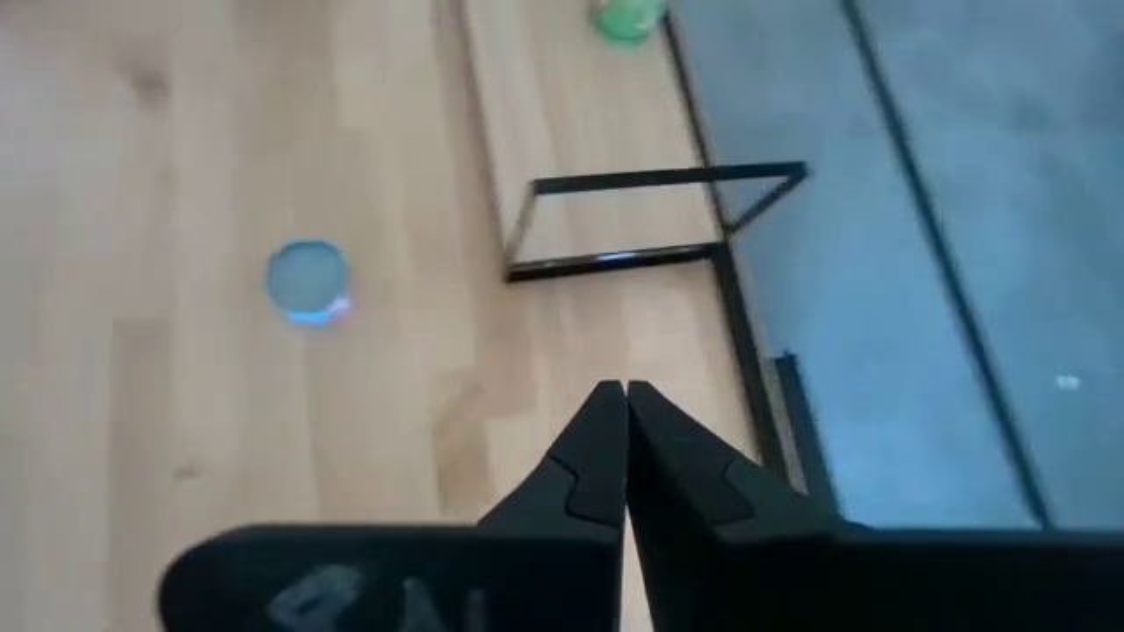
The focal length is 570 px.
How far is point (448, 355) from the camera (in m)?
0.49
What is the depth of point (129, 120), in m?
0.49
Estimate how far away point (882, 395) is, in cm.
154.4
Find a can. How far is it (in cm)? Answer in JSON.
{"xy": [306, 271], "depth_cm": 46.6}
